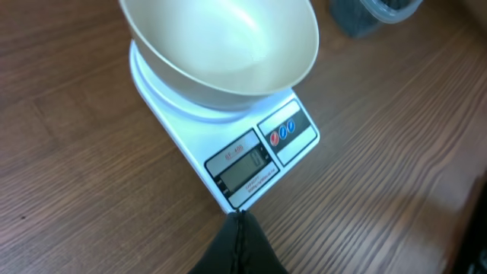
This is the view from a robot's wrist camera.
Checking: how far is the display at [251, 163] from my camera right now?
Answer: 254 mm
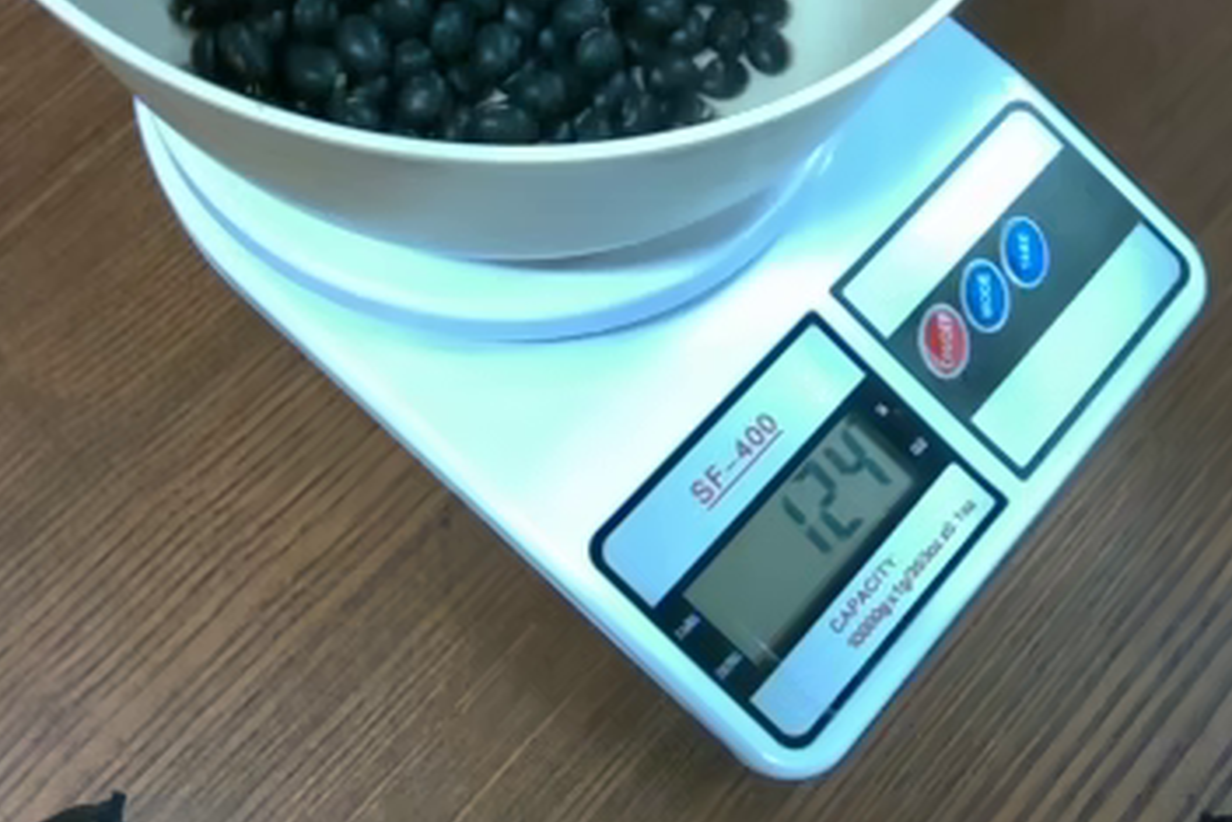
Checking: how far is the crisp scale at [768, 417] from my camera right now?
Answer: 223 mm
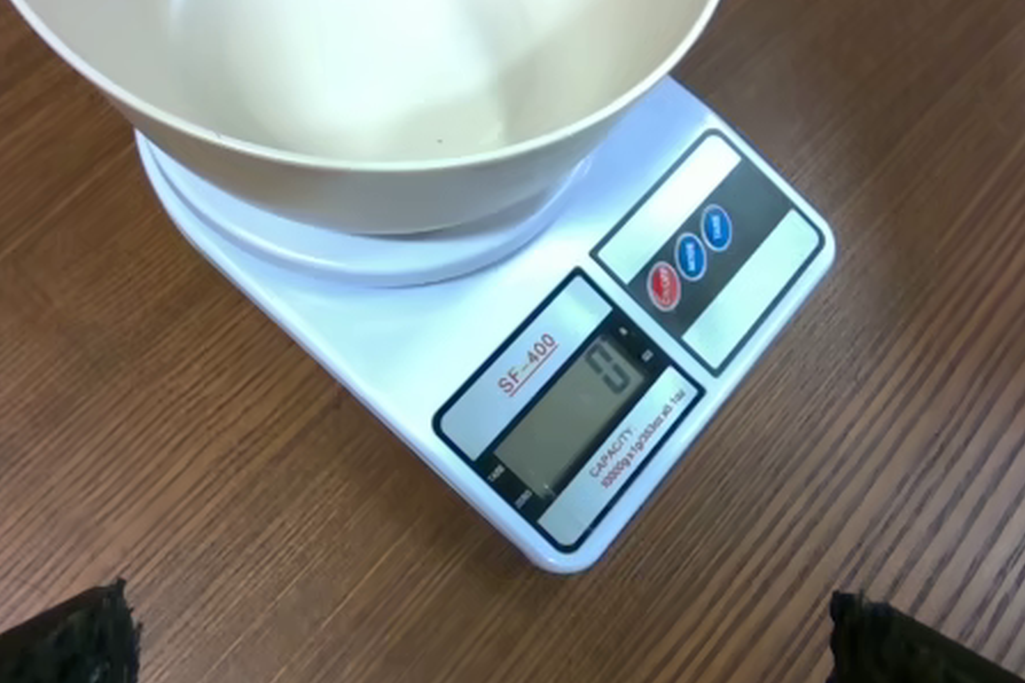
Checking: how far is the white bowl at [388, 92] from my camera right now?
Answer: 217 mm
